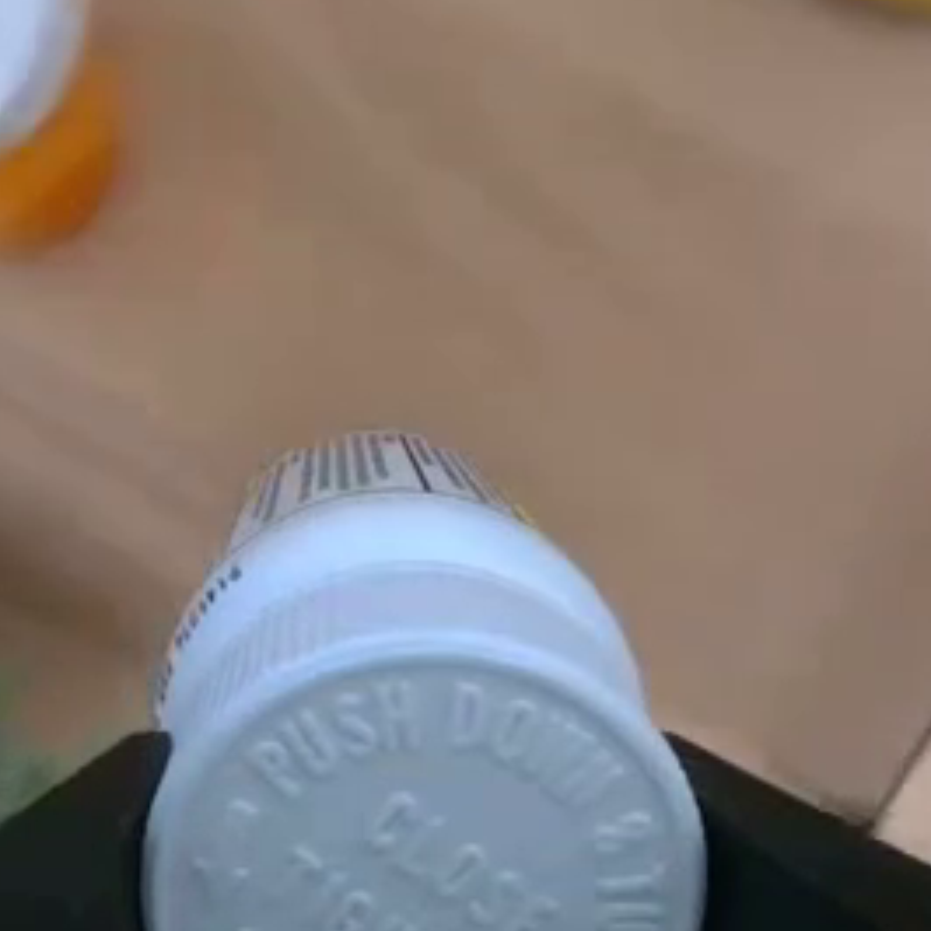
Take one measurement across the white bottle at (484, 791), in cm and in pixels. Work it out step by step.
Physical size ≈ 3.9 cm
Endpoints: (171, 765), (698, 809)
Apparent size = √((698 - 171)² + (809 - 765)²) = 529 px
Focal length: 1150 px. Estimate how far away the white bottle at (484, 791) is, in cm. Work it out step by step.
Depth = focal length · physical size / apparent size = 1150 · 3.9 / 529 = 8.5 cm
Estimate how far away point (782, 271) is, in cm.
17.6
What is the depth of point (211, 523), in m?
0.329
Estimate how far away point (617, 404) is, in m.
0.179
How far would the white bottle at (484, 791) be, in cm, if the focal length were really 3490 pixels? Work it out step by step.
Depth = focal length · physical size / apparent size = 3490 · 3.9 / 529 = 25.7 cm
